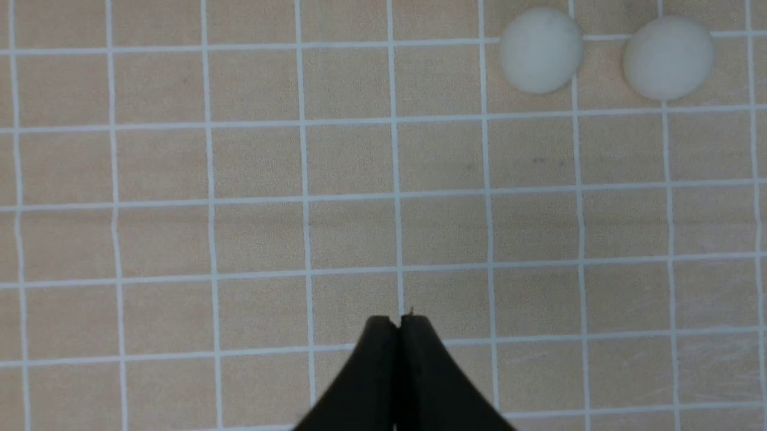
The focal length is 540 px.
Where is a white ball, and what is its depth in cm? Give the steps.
Position in the image: (541, 41)
Edges: (500, 50), (582, 50)
Size in the image = 582 - 500 = 82 px
Actual size ~ 3.8 cm
Depth = focal length * actual size / size in the image = 540 * 3.8 / 82 = 25.0 cm
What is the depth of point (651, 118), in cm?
28.7
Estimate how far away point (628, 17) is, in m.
0.286
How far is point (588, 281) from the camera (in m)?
0.285
